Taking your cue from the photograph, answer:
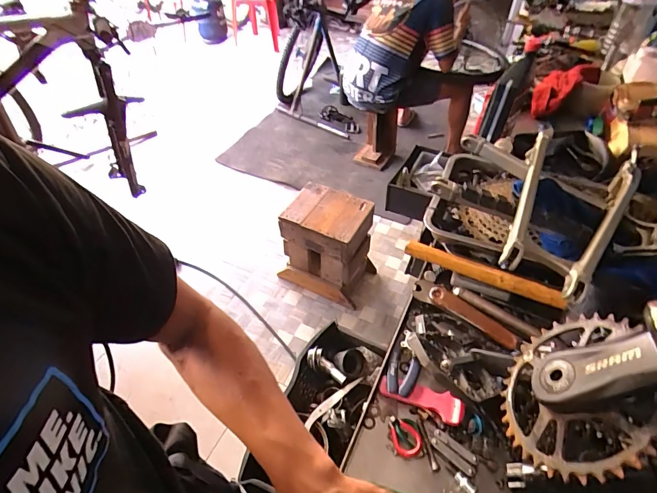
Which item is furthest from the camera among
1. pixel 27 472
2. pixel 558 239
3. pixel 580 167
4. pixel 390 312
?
pixel 390 312

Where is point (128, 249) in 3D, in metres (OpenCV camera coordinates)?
(-0.161, 0.002, 0.315)

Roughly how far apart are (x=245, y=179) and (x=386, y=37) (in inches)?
42.58

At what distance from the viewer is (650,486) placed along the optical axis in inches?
11.17

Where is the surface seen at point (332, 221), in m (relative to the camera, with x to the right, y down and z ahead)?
(0.017, -0.098, 1.504)

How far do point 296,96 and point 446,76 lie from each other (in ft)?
3.748

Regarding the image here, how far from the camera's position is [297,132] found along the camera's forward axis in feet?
8.511

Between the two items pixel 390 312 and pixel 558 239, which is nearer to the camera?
pixel 558 239

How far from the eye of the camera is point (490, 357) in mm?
554

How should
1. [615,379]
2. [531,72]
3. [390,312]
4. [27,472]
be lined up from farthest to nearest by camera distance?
[390,312] → [531,72] → [615,379] → [27,472]

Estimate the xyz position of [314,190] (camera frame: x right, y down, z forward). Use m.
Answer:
(-0.058, -0.229, 1.592)

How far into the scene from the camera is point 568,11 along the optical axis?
169.5 centimetres

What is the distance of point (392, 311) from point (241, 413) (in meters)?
1.352

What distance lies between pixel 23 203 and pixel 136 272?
111 mm

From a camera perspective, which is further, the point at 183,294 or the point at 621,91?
the point at 621,91

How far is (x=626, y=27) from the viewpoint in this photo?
128.7 centimetres

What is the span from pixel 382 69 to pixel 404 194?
80.0 centimetres

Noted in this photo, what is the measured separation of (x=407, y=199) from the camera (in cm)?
135.7

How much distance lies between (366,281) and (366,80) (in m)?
1.001

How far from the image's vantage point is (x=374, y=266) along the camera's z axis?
1820mm

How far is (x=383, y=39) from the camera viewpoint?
6.065ft

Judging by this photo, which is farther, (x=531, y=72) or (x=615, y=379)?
(x=531, y=72)

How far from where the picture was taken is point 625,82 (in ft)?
3.326
